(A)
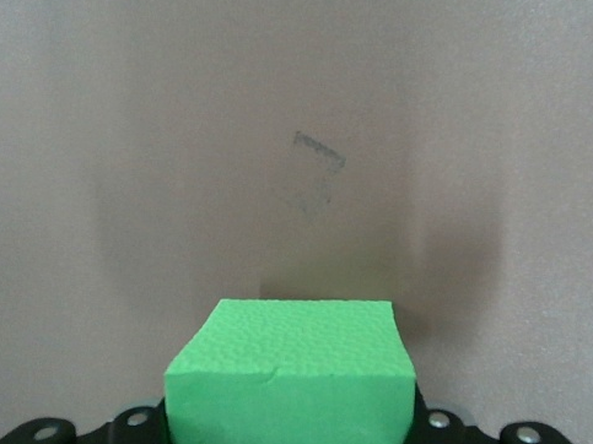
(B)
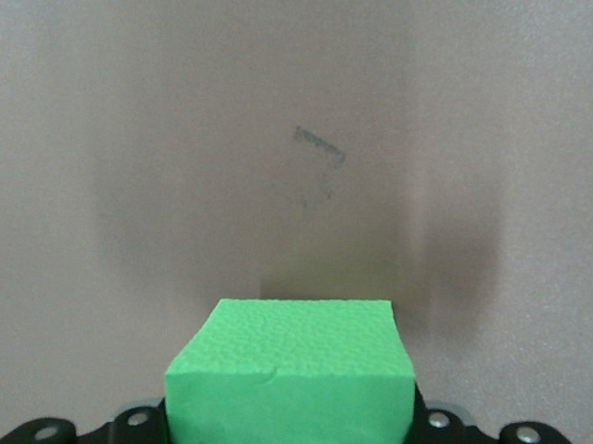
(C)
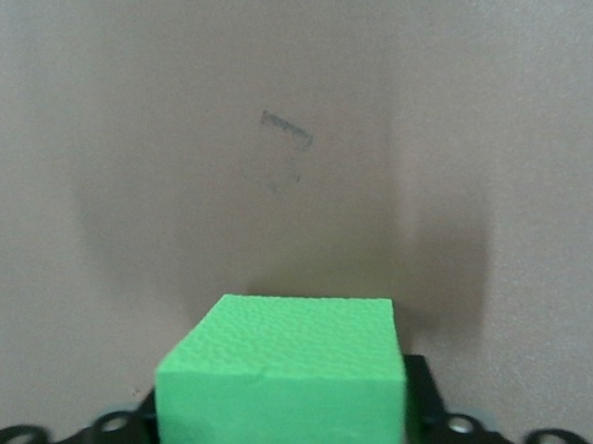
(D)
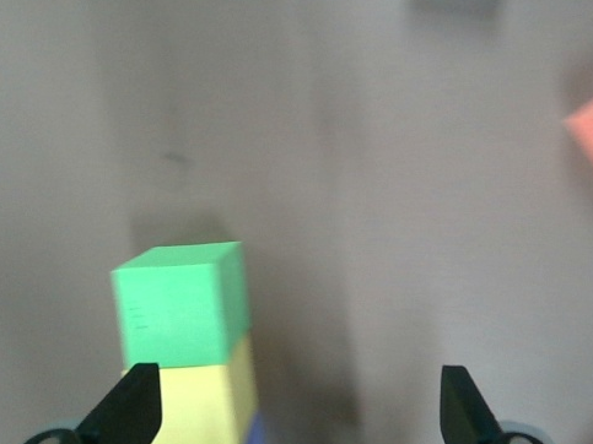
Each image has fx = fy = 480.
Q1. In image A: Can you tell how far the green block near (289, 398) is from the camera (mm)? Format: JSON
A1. {"answer_mm": 113}

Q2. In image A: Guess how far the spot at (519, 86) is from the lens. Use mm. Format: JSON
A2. {"answer_mm": 144}

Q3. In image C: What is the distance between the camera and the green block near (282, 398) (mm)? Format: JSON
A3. {"answer_mm": 109}

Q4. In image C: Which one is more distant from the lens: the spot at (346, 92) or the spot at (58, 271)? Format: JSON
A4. {"answer": "spot at (58, 271)"}

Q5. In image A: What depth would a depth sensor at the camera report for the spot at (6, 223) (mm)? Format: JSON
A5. {"answer_mm": 203}

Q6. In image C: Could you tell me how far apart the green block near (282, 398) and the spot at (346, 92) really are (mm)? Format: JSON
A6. {"answer_mm": 98}

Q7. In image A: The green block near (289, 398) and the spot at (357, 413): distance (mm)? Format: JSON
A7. {"answer_mm": 17}

